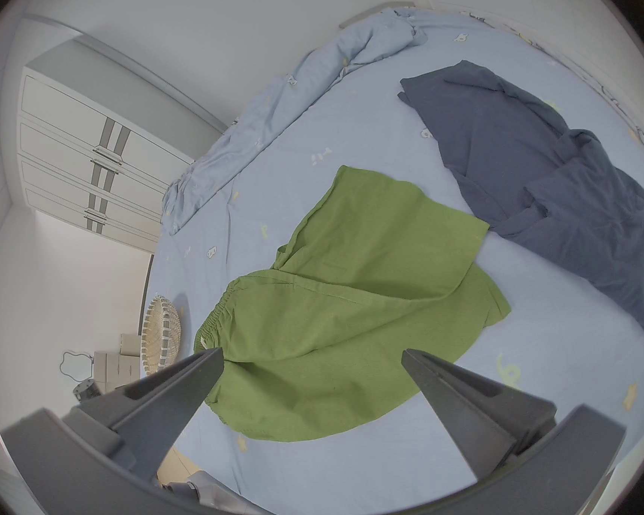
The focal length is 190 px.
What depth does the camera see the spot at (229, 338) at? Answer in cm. It's about 33.3cm away.
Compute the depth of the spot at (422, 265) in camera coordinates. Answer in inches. Depth: 8.5in.
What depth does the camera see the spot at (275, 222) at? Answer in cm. It's roughly 39.3cm from the lens.
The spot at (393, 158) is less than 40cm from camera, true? yes
